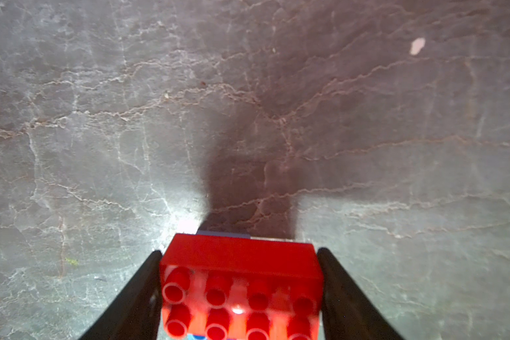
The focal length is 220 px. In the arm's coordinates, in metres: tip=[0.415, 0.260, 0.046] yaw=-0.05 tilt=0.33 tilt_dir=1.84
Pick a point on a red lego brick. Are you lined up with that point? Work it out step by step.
Red lego brick: at (243, 288)
Spot straight below the gripper: (242, 264)
Offset right in the picture ≈ 0.002 m
Offset up in the picture ≈ 0.000 m
Picture right, in the arm's axes = (cos(yaw), sin(yaw)) = (cos(-0.05), sin(-0.05)) = (0.999, -0.050)
Picture up, in the arm's axes = (-sin(yaw), cos(yaw)) = (0.050, 0.999)
Move = offset right * picture right + offset up * picture up = 0.002 * (0.999, -0.050) + 0.000 * (0.050, 0.999) = (0.002, 0.000) m
New position = tip + move = (0.415, 0.260) + (0.002, 0.000) = (0.417, 0.260) m
Length of the move = sqrt(0.002^2 + 0.000^2) = 0.002 m
Lined up (within 0.02 m)? 0.002 < 0.02, so yes
